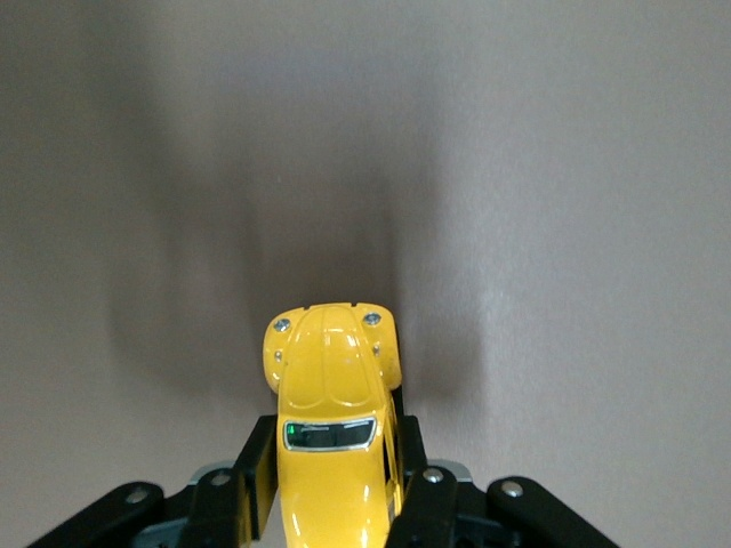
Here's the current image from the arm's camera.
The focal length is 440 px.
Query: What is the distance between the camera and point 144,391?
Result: Depth: 171 mm.
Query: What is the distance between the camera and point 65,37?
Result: Depth: 160 mm.
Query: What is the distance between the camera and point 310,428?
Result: Depth: 133 mm.
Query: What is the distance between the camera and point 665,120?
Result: Depth: 152 mm.
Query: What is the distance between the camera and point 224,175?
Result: Depth: 162 mm.
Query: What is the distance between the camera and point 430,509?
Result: Depth: 97 mm.
